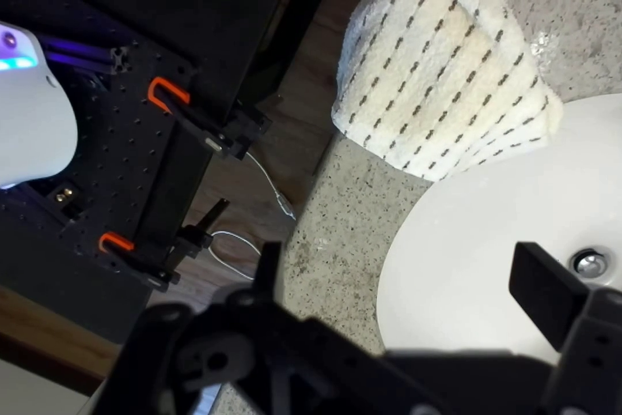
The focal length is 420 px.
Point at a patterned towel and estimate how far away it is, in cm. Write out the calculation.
Location: (440, 92)
Edge pixels: (337, 91), (553, 91)
Apparent span = 553 − 337 = 216 px
Real span ≈ 17.6 cm
Depth = focal length × real span / apparent span = 420 × 17.6 / 216 = 34.2 cm
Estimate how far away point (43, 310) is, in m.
1.774
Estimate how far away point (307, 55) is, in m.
1.173
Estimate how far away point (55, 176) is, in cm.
50.2
